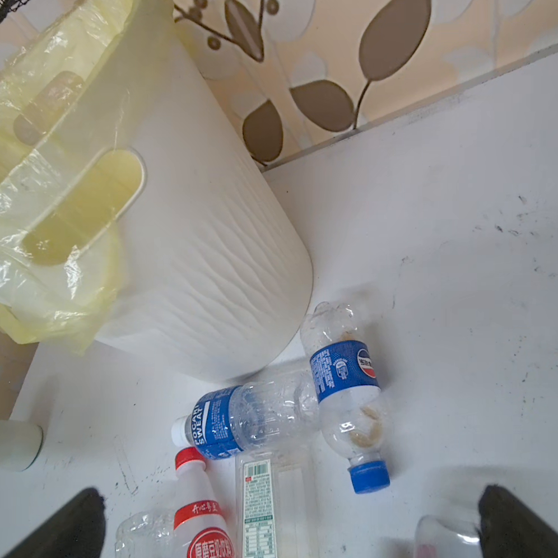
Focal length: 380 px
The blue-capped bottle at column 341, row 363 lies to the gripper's right.
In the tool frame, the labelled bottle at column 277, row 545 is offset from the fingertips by 1.0 cm left, 19.9 cm down and 11.6 cm forward.
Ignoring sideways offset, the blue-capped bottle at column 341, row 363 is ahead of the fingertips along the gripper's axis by 20.7 cm.
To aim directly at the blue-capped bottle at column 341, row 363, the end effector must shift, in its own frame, down.
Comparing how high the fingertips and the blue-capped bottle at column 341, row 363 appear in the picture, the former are lower.
